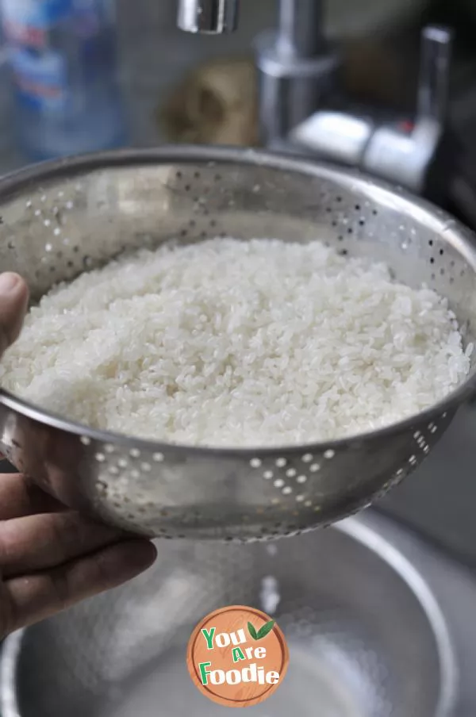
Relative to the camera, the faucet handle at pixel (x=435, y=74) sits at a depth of 97 cm.
